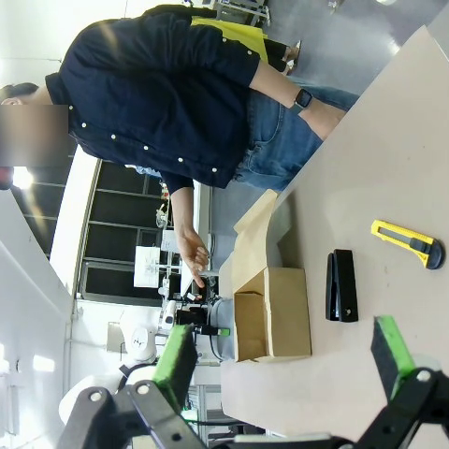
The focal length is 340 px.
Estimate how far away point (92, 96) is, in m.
0.666
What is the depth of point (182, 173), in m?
0.887
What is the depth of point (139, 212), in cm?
658.0
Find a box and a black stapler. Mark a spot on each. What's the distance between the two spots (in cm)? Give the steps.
Box: at (270, 294), depth ≈ 64.9 cm
Black stapler: at (340, 292), depth ≈ 52.4 cm
Offset in the image plane ≈ 11.3 cm
Depth offset = 64.9 − 52.4 = 12.5 cm
Distance = √(offset in the image plane² + depth offset²) = √(11.3² + 12.5²) = 16.9 cm
